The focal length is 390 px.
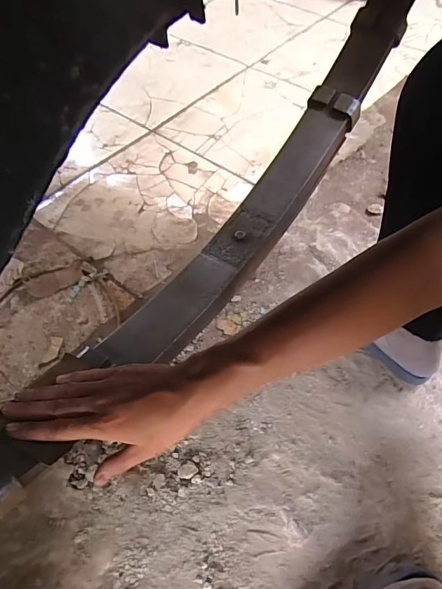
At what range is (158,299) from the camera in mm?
478

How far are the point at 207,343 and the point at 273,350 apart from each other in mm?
393

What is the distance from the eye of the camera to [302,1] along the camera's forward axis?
1.500 metres

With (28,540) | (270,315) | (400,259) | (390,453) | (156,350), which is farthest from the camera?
(390,453)

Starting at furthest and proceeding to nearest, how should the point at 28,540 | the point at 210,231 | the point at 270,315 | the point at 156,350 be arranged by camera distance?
the point at 210,231 > the point at 28,540 > the point at 156,350 > the point at 270,315

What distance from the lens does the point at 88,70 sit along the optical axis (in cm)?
22.3

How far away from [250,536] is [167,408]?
33.3 centimetres

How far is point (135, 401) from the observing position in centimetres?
33.8

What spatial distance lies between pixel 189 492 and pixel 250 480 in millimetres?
95

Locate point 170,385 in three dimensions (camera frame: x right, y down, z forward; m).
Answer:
(-0.043, 0.081, 0.342)

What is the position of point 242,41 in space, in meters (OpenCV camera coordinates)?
(0.075, -0.764, 1.342)

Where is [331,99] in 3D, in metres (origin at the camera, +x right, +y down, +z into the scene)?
(0.162, -0.274, 0.602)

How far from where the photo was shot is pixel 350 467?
22.57 inches

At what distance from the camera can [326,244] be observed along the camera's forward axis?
2.685 ft

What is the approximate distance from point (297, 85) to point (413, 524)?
119.5cm

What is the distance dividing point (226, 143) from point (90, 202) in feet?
1.258

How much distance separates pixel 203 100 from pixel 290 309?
3.453ft

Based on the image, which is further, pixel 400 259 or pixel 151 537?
pixel 151 537

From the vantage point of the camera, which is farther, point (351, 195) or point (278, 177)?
point (351, 195)

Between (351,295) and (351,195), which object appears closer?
(351,295)

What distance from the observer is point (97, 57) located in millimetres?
225

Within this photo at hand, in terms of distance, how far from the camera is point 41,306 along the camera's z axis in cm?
80.0

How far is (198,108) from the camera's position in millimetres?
1208
